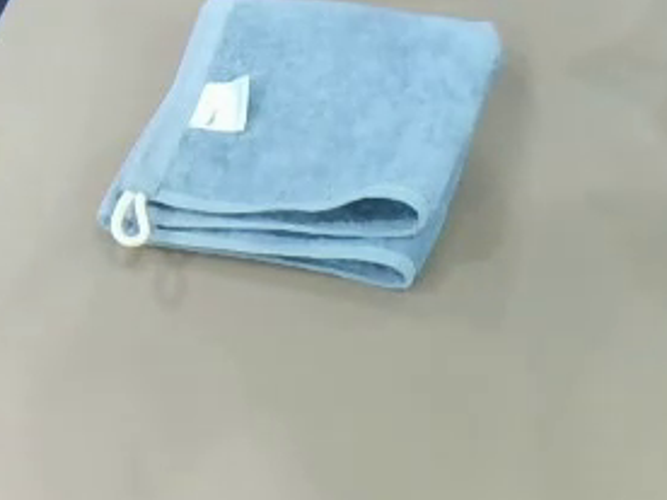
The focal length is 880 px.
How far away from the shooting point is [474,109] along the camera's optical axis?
1.489ft

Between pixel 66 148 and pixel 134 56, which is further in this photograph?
pixel 134 56

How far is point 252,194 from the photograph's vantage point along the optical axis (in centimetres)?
45.3

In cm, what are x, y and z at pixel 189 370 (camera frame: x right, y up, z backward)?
(-6.9, -5.6, -41.1)

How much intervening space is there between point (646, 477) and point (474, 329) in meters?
0.105

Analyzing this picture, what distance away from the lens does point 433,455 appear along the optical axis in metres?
0.373

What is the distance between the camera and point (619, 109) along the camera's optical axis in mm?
470

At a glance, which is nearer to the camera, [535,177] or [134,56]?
[535,177]

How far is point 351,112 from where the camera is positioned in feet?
1.586

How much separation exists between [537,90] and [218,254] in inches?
7.86

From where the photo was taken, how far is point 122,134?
0.503 meters

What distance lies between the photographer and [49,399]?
41.3 cm

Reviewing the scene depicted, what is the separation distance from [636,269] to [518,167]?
0.279ft

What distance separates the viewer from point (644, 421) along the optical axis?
368 millimetres

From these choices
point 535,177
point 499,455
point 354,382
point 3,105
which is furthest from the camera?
point 3,105

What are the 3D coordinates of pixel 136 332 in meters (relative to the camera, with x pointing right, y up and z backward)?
(-0.098, -0.039, -0.427)

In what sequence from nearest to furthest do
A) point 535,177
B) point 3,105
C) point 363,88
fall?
1. point 535,177
2. point 363,88
3. point 3,105

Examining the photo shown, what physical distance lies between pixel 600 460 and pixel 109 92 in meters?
0.356

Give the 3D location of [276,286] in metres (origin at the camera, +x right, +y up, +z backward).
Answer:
(-0.028, -0.017, -0.431)

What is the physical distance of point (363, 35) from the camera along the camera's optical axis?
0.501 meters

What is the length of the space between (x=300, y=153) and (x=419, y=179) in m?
0.073

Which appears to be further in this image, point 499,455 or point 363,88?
point 363,88

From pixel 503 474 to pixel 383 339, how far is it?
8.6 cm
